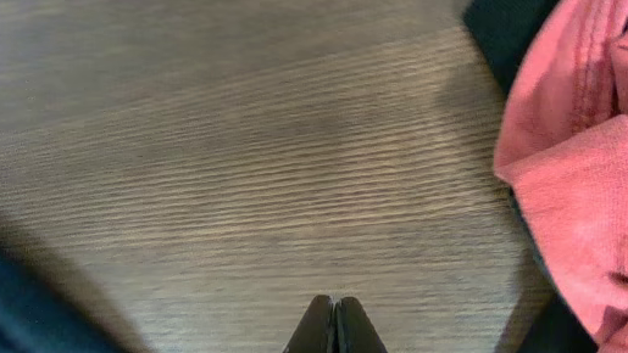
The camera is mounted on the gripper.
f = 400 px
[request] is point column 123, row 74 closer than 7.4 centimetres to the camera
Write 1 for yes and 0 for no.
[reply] 0
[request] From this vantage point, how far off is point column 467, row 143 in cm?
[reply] 14.2 centimetres
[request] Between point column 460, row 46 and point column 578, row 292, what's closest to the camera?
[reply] point column 578, row 292
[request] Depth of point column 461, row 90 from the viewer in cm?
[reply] 14.3 centimetres
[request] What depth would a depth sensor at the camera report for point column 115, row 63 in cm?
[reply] 18.3 centimetres
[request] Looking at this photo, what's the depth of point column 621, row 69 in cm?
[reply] 11.4 centimetres
